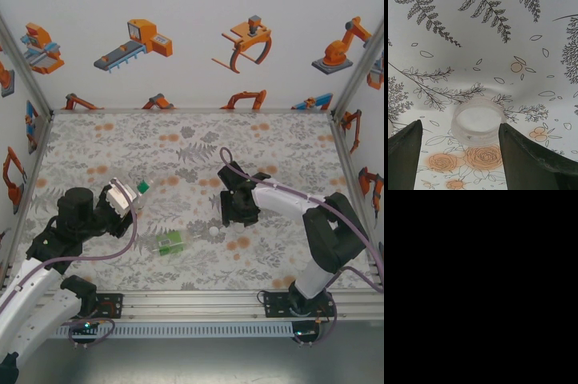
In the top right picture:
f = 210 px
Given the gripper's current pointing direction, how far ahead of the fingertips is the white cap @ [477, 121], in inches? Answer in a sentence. The forward distance from the fingertips along the approach axis to the white cap @ [477, 121] is 0.4 in.
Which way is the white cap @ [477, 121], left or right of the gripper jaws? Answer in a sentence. Compared with the jaws, the white cap @ [477, 121] is off to the right.
